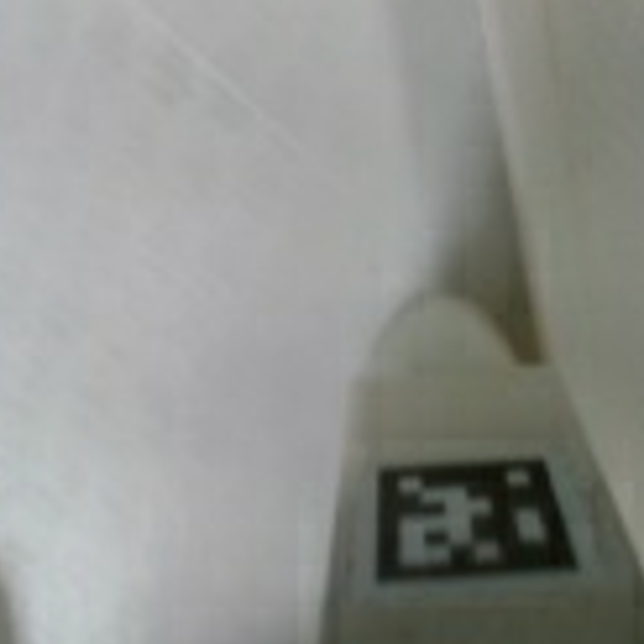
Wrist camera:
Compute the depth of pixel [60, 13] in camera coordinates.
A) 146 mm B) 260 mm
A
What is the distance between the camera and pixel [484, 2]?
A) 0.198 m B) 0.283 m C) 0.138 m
C
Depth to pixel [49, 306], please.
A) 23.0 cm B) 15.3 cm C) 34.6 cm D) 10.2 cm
B
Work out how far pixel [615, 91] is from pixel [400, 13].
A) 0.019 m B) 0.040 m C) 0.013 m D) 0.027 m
B
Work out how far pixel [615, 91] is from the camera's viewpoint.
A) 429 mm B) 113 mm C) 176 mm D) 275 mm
B
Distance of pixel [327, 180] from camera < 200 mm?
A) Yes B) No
A
